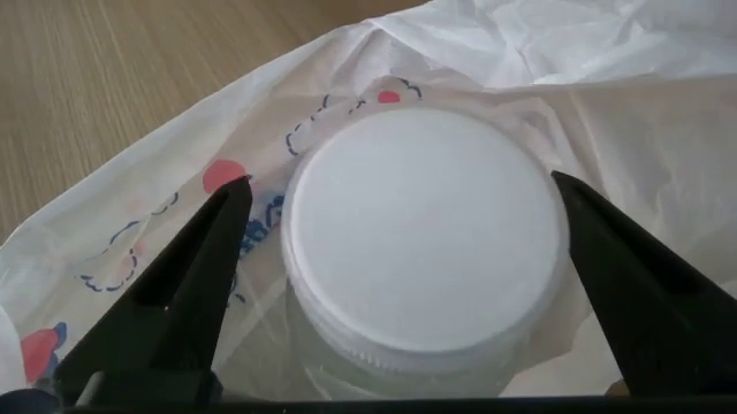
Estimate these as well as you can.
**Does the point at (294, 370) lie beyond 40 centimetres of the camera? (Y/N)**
N.

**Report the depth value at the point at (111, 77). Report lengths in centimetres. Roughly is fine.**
Roughly 26 centimetres.

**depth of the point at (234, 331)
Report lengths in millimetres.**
Depth: 230 millimetres.

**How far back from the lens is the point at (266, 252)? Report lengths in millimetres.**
Roughly 253 millimetres.

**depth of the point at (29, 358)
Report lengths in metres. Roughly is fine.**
Depth: 0.18 metres.

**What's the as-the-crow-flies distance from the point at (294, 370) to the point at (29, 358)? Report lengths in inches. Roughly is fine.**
They're about 5 inches apart.

